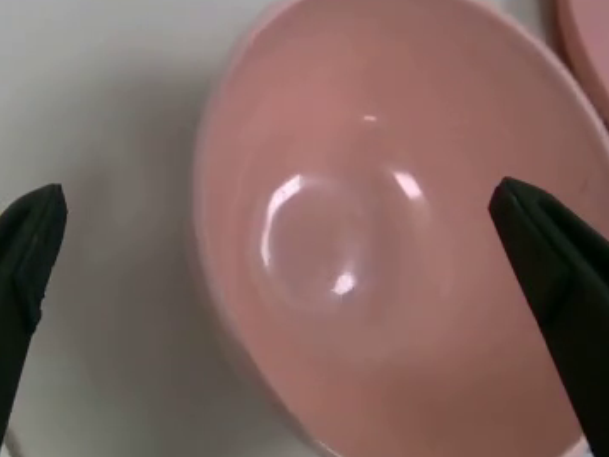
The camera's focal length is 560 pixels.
Operator: How far back from the lens is the spot at (385,122) (cm)? Tell me briefly.
Robot: It's roughly 22.8 cm from the lens.
Operator: Distance of the can at pixel (373,105) from camera < 10 cm? Write 1 for yes and 0 for no. Answer "none" if you can't see it.
Robot: none
Operator: How far back from the lens is the spot at (459,379) (cm)? Tell me briefly.
Robot: Estimated at 20.0 cm.
Operator: Give the pixel coordinates of a bowl. Answer "none" if you can't see it.
Robot: (416,262)
